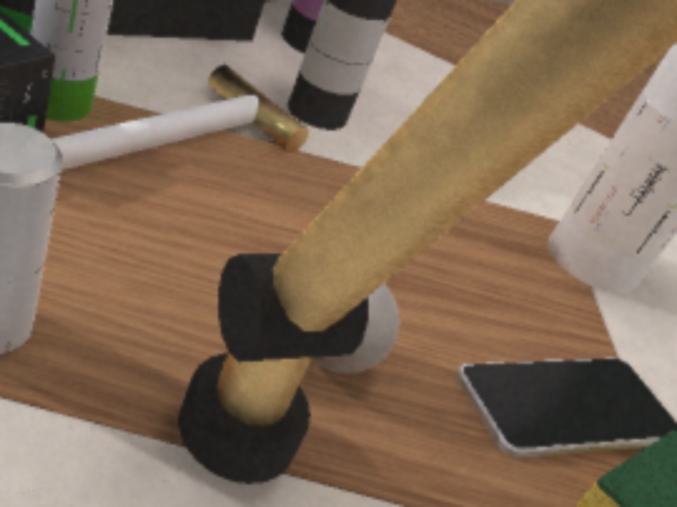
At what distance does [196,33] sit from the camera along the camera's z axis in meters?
0.857

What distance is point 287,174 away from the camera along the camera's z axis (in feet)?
2.376

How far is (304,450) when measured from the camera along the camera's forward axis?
0.510m

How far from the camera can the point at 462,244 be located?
73.1cm

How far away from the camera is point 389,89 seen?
917 millimetres

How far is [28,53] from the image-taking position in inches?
23.26

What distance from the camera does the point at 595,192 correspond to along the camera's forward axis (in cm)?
72.2
